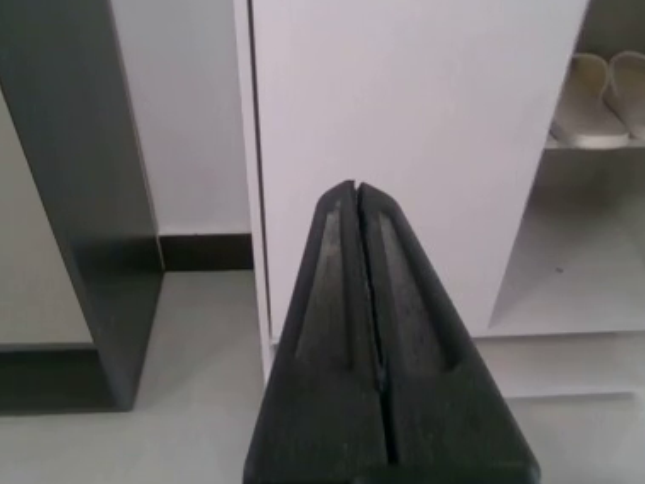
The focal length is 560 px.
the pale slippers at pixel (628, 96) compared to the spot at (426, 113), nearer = spot at (426, 113)
